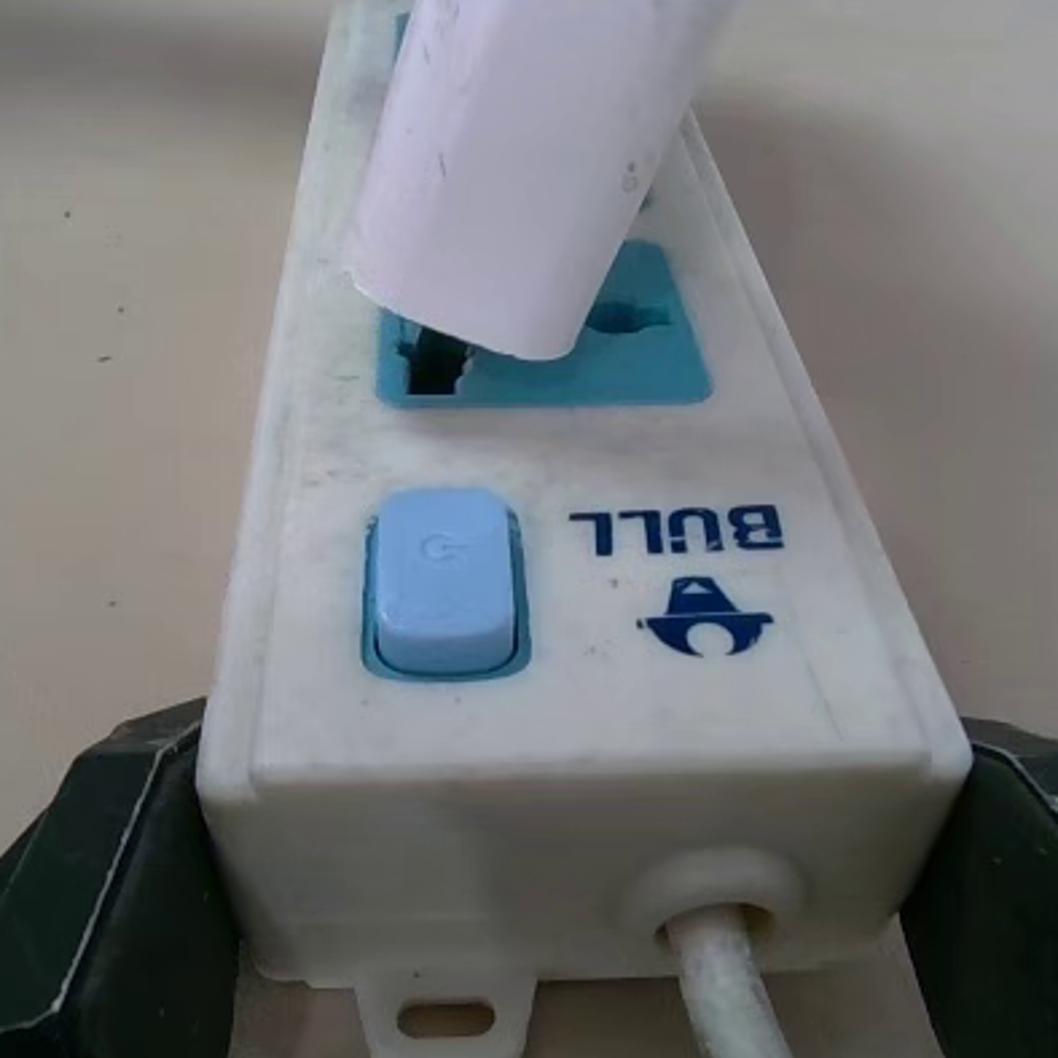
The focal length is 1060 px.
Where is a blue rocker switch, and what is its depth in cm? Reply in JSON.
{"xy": [444, 586], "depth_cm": 8.0}
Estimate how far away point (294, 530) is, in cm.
8.8
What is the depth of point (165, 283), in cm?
17.4
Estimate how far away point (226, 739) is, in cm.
7.3
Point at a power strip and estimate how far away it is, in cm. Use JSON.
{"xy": [575, 672], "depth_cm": 7.9}
